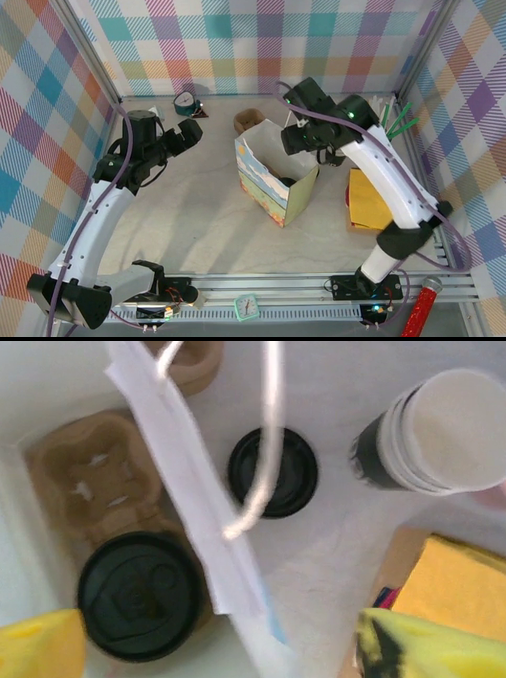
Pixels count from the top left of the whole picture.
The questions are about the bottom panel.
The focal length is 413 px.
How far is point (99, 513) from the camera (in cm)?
39.7
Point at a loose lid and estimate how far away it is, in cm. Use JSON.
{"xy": [295, 476], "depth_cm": 40.5}
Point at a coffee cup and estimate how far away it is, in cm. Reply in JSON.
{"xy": [142, 594], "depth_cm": 27.8}
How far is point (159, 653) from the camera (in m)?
0.274
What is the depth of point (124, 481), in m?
0.407
